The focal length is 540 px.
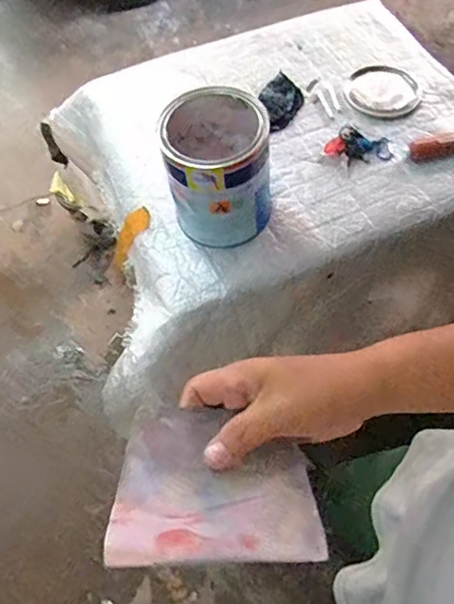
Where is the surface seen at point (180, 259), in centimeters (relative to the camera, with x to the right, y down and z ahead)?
(-7.8, -7.3, 91.0)

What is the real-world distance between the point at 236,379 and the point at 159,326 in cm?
48.9

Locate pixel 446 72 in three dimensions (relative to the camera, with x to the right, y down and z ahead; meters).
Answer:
(0.458, -0.479, 1.098)

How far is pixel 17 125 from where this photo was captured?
7.036 ft

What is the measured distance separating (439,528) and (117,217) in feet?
2.597

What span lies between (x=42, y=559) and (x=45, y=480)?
0.185m

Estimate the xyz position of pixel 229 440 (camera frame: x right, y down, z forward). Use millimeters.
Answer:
(2, 94, 382)

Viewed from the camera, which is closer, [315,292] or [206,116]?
[206,116]

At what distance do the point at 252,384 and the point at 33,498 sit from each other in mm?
1286

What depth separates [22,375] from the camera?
64.60 inches

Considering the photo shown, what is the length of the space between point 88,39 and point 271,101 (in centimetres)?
168.8

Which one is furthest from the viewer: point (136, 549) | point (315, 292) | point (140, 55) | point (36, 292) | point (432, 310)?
point (140, 55)

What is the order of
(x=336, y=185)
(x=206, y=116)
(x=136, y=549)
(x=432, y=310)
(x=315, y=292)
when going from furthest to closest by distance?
1. (x=432, y=310)
2. (x=315, y=292)
3. (x=336, y=185)
4. (x=206, y=116)
5. (x=136, y=549)

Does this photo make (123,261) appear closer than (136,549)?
No

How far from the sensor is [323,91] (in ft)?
3.490

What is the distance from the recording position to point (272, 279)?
0.904 metres

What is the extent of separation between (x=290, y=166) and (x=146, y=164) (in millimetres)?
268

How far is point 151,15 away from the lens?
2461 mm

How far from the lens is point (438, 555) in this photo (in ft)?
1.333

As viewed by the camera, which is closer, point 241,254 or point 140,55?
point 241,254

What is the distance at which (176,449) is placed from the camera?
38.6 cm

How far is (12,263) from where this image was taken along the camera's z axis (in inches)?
71.64

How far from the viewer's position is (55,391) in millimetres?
1592
